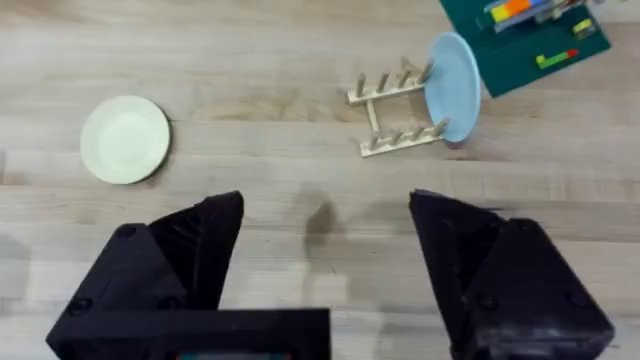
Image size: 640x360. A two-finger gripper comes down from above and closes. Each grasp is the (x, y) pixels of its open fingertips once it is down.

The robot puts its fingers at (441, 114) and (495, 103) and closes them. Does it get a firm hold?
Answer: Yes

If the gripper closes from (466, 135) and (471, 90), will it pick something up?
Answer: No

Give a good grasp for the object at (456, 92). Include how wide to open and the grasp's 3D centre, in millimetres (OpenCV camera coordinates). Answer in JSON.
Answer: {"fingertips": [[426, 51], [480, 51]], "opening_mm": 53, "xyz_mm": [130, -125, 368]}

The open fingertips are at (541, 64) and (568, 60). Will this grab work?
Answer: No

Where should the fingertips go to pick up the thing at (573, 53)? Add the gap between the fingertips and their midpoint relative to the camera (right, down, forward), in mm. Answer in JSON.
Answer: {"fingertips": [[551, 50], [559, 75]], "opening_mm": 33, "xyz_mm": [284, -138, 449]}

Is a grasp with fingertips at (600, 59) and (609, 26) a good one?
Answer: No

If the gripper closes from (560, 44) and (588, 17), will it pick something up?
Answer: Yes

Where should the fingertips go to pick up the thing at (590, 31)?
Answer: [[575, 49], [581, 16]]

